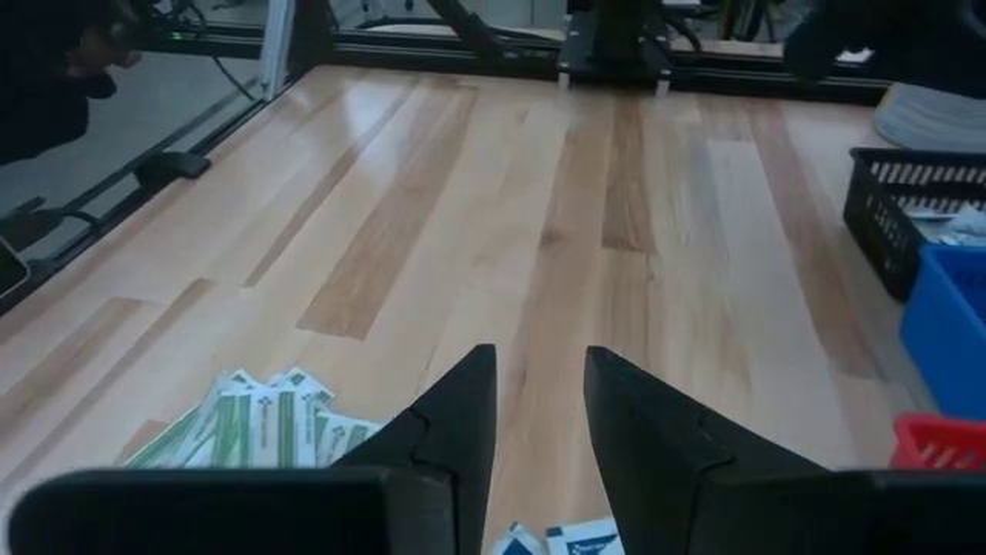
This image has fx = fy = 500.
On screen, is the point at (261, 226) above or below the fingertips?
The point at (261, 226) appears above the fingertips in the camera image.
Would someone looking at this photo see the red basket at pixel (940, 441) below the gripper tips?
Yes.
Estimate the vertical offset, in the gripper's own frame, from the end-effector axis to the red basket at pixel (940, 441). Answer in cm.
In the gripper frame, the vertical correction needed to align with the red basket at pixel (940, 441) is 7.0 cm down.
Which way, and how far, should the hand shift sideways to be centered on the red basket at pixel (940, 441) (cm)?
The left/right gap between the gripper fingers and the red basket at pixel (940, 441) measures 16.1 cm right.
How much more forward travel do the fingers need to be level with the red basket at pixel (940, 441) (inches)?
The approach-axis offset between the TCP and the red basket at pixel (940, 441) is 2.4 in.
